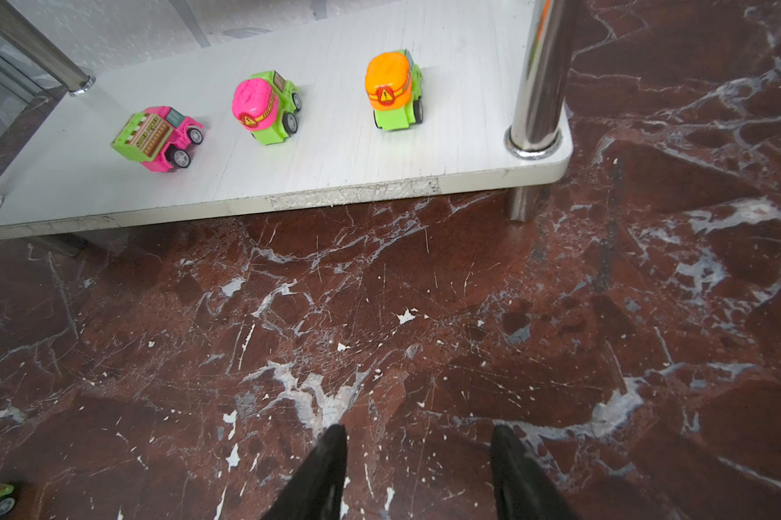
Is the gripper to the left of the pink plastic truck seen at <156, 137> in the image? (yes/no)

no

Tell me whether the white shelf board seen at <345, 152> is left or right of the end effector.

For the white shelf board seen at <345, 152>, it's left.

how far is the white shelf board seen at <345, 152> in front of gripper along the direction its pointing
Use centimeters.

Roughly 15.2 centimeters ahead of the tips.

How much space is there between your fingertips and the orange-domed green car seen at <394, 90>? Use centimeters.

Around 16.1 centimeters to the orange-domed green car seen at <394, 90>.

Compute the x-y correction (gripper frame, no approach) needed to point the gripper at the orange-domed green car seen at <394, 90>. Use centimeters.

Aligning the claw with the orange-domed green car seen at <394, 90> in the gripper frame takes 0.9 centimeters left and 9.5 centimeters up.

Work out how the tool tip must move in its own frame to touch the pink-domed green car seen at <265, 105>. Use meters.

The fingertips will meet the pink-domed green car seen at <265, 105> after a gripper-frame move of 0.094 meters left, 0.088 meters up and 0.158 meters forward.

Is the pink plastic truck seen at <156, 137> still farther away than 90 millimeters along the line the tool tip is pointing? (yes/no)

yes

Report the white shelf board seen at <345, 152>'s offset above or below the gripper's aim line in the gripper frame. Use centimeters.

The up/down offset of the white shelf board seen at <345, 152> from the tool axis, in gripper coordinates, is 6.2 centimeters up.

